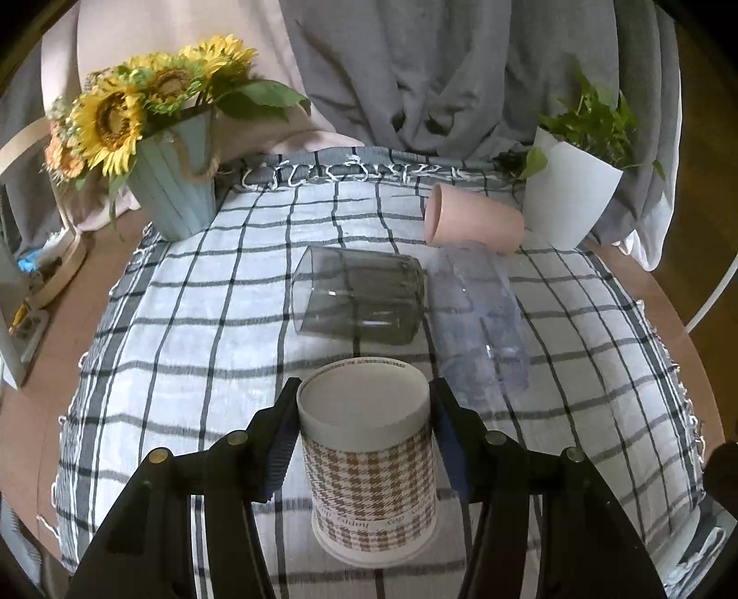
Question: what is distance of the spot at x=259, y=416 to the camera
Answer: approximately 8.7 cm

Question: Is the distance from the camera to the spot at x=454, y=519 smaller than the distance from the camera to the spot at x=432, y=342? Answer yes or no.
Answer: yes

Question: Tell me the distance between the spot at x=454, y=519 and the spot at x=469, y=494.
Answer: approximately 12.1 cm

